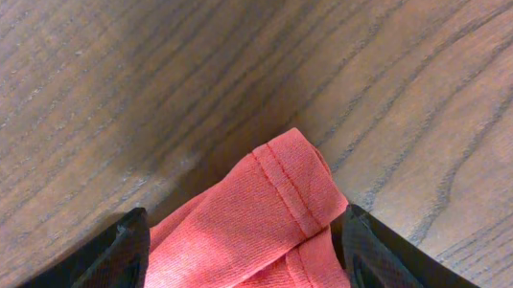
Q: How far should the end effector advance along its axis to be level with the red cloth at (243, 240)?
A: 7 mm.
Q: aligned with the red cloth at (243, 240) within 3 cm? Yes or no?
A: Yes.
